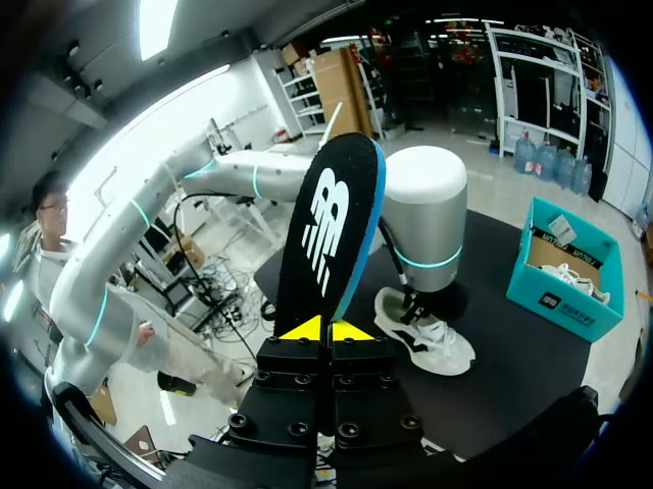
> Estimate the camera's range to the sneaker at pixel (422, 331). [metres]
About 0.413 m
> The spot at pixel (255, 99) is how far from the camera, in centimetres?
About 392.3 cm
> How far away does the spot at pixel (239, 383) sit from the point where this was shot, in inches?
About 47.7 in
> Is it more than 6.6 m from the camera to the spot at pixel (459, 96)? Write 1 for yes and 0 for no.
0
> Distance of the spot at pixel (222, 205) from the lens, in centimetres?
About 298.9 cm
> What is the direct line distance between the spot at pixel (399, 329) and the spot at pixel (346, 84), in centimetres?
About 345.9 cm
